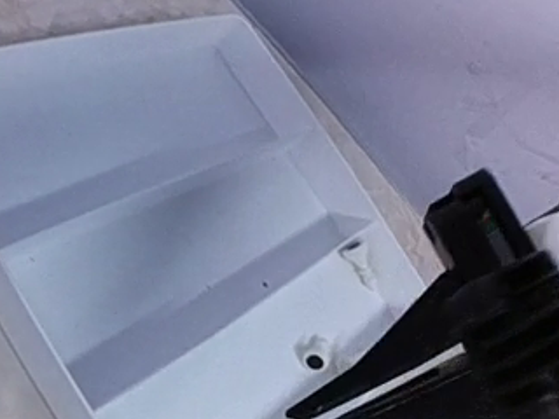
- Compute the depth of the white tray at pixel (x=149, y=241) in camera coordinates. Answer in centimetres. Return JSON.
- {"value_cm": 33.8}
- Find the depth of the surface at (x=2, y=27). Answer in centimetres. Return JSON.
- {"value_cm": 34.6}
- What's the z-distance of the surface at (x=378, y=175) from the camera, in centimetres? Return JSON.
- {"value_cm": 53.6}
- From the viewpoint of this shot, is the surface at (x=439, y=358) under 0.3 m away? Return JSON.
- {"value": true}
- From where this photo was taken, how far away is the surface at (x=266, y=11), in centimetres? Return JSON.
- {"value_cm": 60.1}
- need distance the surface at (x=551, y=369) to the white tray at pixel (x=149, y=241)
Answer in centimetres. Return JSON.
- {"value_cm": 24.9}
